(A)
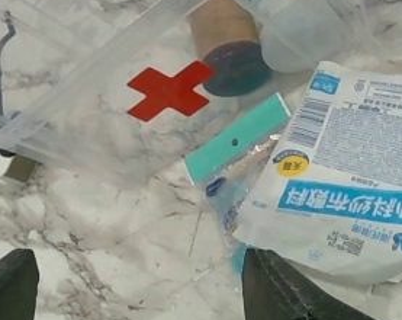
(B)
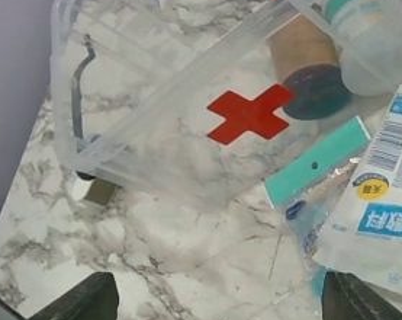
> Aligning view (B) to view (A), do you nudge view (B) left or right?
left
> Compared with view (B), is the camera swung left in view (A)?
no
